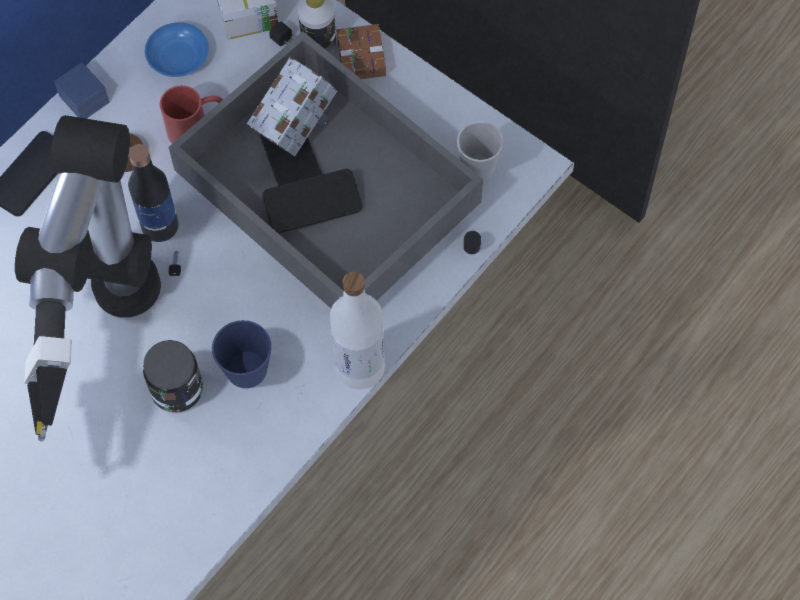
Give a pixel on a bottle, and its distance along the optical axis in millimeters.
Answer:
[151, 196], 2625 millimeters

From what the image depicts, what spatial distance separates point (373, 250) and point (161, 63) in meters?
0.498

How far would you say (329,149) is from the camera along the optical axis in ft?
9.250

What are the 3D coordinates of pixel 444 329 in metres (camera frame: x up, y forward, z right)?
(-0.057, 3.371, 0.087)

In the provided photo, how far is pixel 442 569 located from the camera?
3168 mm

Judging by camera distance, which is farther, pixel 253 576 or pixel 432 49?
pixel 432 49

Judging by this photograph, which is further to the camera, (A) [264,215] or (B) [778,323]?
(B) [778,323]

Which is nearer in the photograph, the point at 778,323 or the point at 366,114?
the point at 366,114

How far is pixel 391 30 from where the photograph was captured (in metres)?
3.567

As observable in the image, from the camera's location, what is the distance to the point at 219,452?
260.3cm

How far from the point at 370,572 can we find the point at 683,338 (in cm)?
76.1

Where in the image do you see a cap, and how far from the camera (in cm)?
(472, 242), 271.5 cm

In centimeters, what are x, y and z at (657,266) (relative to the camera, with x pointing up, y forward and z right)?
(6.6, 342.5, 50.9)

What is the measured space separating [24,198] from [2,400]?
0.345 metres

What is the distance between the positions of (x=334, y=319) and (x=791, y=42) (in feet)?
5.216

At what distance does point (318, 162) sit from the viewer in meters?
2.809

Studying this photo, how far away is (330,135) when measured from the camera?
2831 mm

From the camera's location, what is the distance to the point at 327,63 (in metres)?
2.816

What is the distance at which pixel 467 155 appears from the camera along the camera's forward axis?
2801 mm
